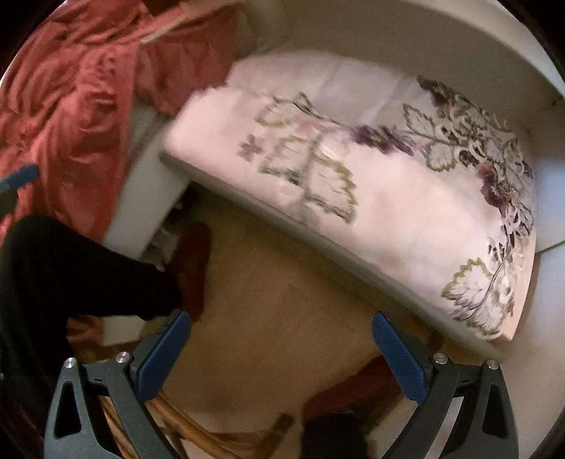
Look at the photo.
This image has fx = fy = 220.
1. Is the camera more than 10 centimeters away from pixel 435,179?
yep
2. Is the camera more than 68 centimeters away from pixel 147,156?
nope
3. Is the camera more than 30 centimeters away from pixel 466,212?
nope
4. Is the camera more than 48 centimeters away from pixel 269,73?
nope
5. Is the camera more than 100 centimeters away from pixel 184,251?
nope
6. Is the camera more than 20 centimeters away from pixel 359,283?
yep
